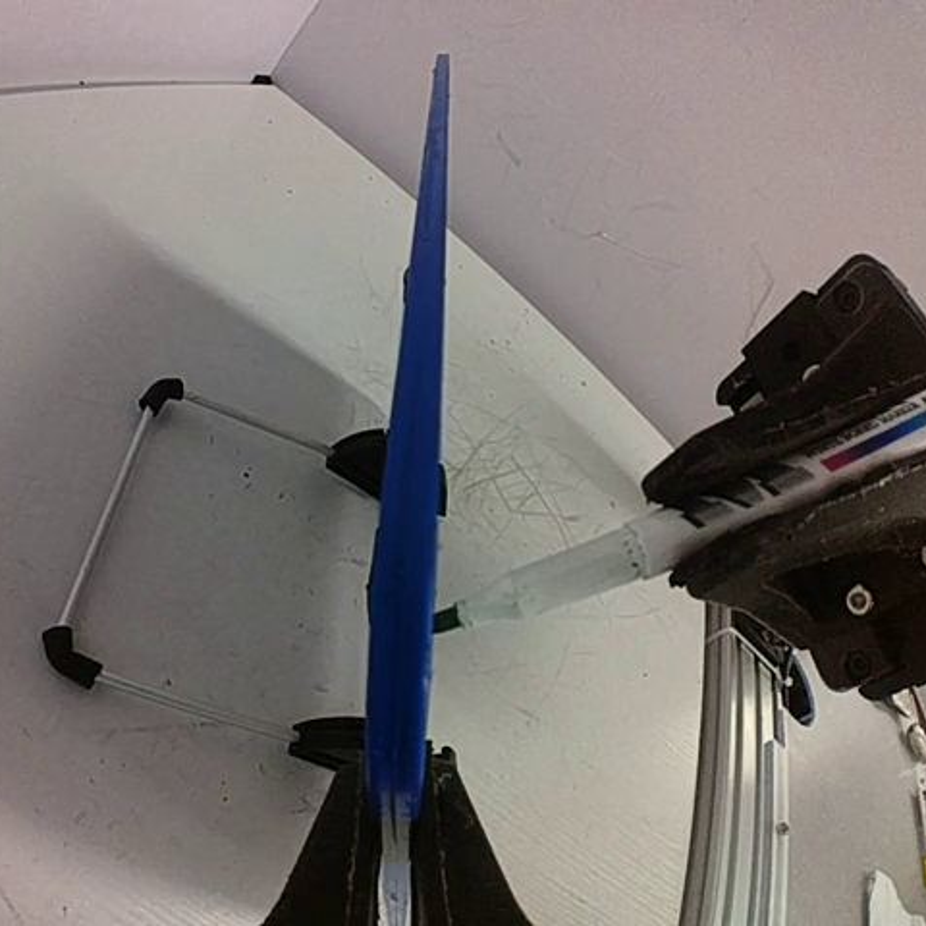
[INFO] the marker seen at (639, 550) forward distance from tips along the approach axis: 1.7cm.
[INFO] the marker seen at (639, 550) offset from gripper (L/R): 3.6cm to the right.
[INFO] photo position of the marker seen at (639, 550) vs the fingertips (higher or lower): Higher.
